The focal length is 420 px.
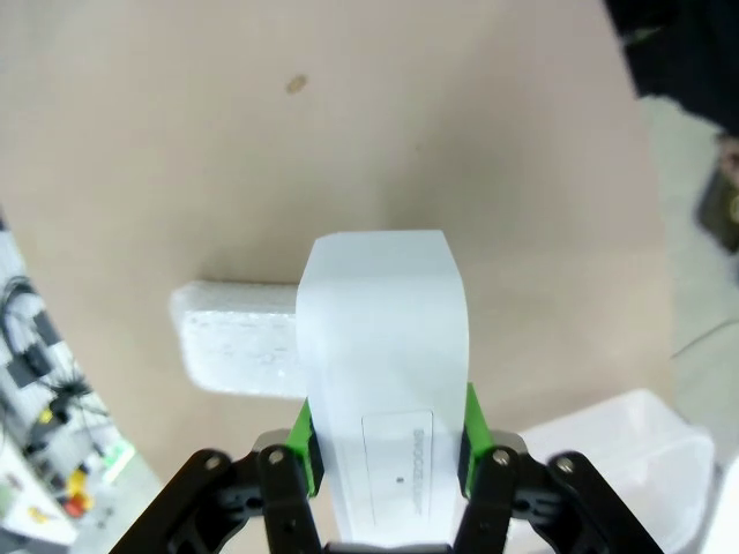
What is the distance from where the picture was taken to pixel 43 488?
0.647 metres

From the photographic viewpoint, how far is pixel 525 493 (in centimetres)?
9.4

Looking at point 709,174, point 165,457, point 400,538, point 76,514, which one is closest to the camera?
point 400,538

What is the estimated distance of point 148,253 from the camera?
1.083 ft

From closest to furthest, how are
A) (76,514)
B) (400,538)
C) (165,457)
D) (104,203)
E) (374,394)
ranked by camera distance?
(374,394)
(400,538)
(104,203)
(165,457)
(76,514)

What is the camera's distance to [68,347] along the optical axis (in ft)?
1.247

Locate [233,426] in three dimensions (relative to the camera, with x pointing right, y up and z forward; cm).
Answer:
(-13.8, -14.1, 39.2)

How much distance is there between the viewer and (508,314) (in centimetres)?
32.6

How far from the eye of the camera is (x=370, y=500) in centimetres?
12.5

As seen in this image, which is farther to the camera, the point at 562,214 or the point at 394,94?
the point at 562,214

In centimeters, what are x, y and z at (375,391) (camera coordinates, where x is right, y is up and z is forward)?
(0.1, -2.7, 10.5)

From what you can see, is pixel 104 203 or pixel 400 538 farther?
pixel 104 203

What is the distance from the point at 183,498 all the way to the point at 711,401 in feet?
7.133

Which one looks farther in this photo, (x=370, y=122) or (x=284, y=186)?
(x=284, y=186)

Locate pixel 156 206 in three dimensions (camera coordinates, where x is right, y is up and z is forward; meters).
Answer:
(-0.179, 0.068, 0.314)

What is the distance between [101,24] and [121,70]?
5.7cm

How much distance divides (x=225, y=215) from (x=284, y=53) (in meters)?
0.133

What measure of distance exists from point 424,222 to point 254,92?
160mm

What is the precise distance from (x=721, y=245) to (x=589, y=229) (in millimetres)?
1436

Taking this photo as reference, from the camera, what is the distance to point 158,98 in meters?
0.281

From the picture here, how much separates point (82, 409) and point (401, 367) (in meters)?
0.751

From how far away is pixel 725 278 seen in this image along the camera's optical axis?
1.208m

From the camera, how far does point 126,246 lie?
32.9 cm
